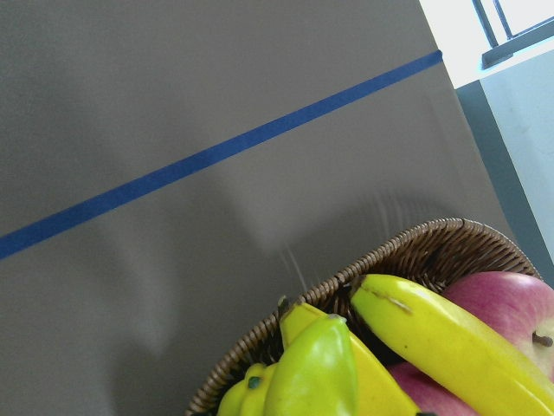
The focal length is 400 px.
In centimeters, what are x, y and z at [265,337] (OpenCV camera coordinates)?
(-0.6, 6.9, 21.1)

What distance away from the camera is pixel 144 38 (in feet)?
0.765

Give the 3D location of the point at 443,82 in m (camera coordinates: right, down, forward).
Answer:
(0.140, -0.104, 0.335)

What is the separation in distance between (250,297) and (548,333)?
0.185 metres

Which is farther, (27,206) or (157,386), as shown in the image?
(157,386)

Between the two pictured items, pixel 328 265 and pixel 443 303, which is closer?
pixel 443 303

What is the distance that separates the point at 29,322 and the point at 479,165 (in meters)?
0.345

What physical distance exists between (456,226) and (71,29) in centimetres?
26.3

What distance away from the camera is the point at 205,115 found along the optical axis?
0.806 feet

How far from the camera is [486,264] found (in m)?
0.300

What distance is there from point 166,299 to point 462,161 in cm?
26.2

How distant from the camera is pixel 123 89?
22.6 centimetres

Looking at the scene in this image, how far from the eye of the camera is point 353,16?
0.984ft

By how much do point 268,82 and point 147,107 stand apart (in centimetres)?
8.1

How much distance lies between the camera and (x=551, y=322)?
245 millimetres

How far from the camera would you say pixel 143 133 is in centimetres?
22.9

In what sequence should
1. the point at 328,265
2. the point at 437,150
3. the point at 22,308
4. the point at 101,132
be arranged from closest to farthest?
the point at 22,308 → the point at 101,132 → the point at 328,265 → the point at 437,150

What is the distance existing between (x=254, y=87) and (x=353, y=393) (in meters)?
0.190

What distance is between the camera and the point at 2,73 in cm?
20.2

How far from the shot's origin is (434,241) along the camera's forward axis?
27.4cm

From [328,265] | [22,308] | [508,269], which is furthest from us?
[508,269]

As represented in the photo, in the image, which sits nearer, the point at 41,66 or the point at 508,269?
the point at 41,66

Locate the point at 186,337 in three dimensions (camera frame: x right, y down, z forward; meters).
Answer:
(-0.053, 0.076, 0.231)
